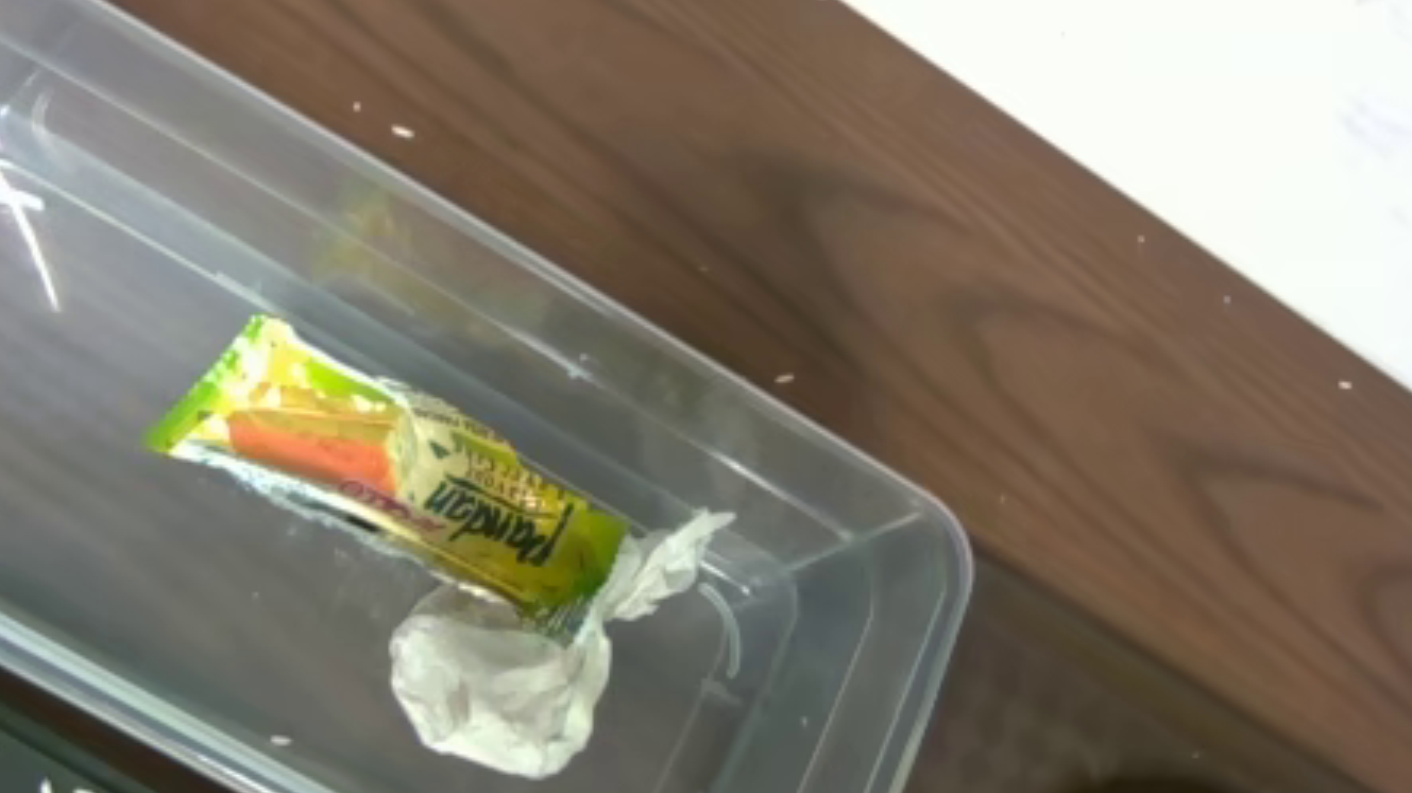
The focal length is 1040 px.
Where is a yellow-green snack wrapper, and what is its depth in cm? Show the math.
Position in the image: (339, 441)
Endpoints: (206, 379), (609, 569)
Size in pixels = sqrt((609 - 206)**2 + (569 - 379)**2) = 446 px
Actual size ~ 13.2 cm
Distance = focal length * actual size / size in pixels = 1040 * 13.2 / 446 = 30.8 cm
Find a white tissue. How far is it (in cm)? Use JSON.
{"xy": [502, 689], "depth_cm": 28.5}
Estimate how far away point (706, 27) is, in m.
0.41
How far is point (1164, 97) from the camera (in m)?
0.40
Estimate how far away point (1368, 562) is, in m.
0.43
